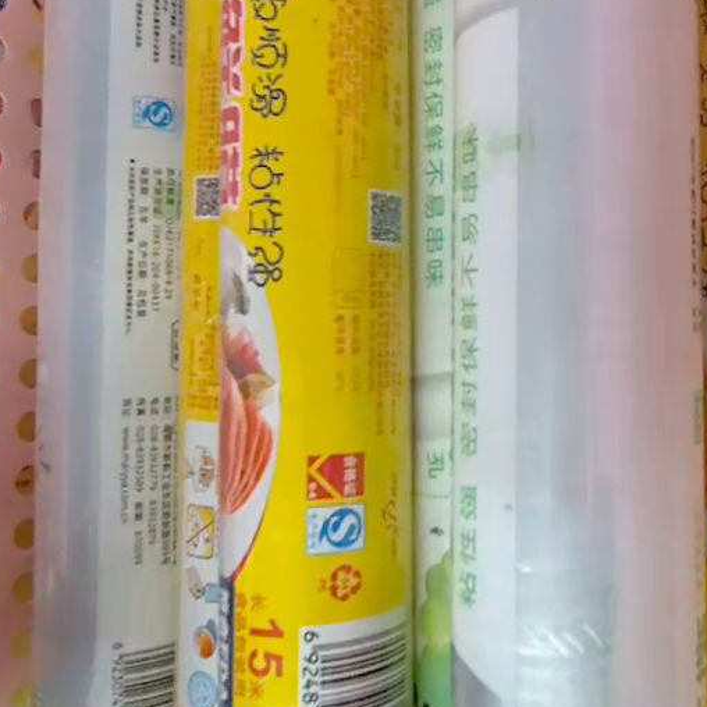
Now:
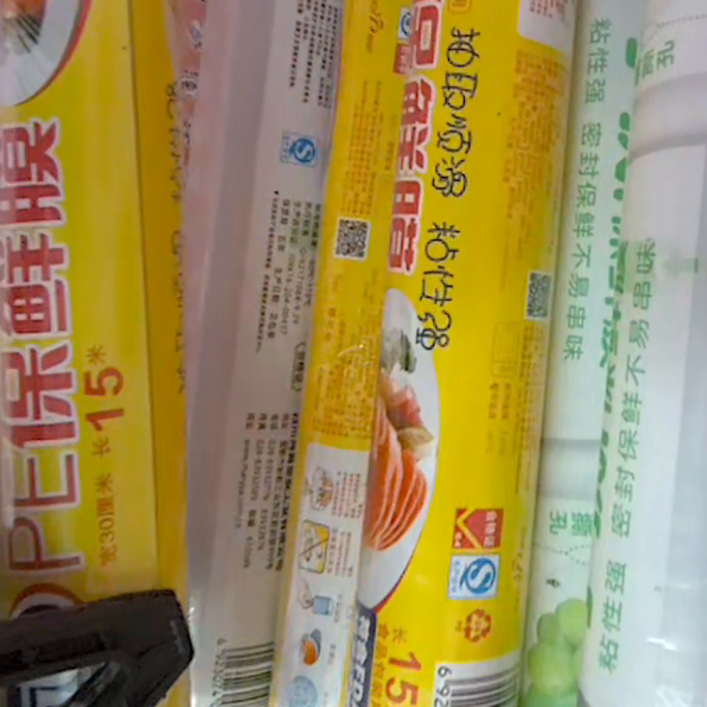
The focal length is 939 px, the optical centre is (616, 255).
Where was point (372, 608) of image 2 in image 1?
[230, 578]
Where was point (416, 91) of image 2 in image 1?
[228, 9]
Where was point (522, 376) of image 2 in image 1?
[374, 307]
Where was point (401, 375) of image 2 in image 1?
[237, 318]
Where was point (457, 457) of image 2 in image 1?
[303, 399]
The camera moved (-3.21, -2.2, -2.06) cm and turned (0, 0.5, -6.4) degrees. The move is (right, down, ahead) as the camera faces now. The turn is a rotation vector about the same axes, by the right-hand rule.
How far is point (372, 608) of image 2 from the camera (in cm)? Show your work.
In image 1: (230, 578)
Lens distortion: small, but non-square pixels can throw off triangulation
Estimated depth ≈ 21.8 cm
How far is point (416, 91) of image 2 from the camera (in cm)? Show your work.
In image 1: (228, 9)
Lens distortion: small, but non-square pixels can throw off triangulation
Estimated depth ≈ 22.4 cm
